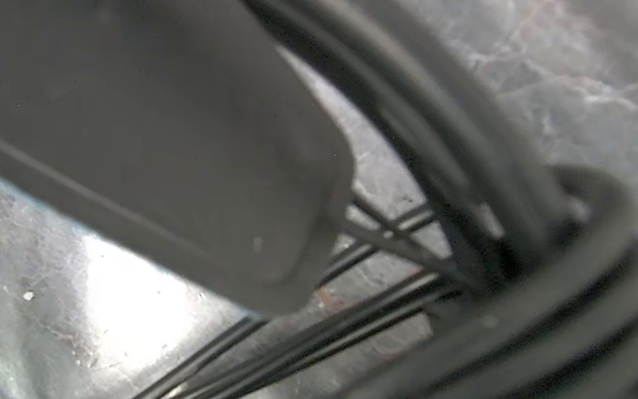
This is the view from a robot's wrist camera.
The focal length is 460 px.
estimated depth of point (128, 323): 0.129 m
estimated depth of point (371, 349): 0.127 m
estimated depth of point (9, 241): 0.129 m
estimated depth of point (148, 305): 0.128 m
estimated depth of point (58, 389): 0.130 m
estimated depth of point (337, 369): 0.127 m
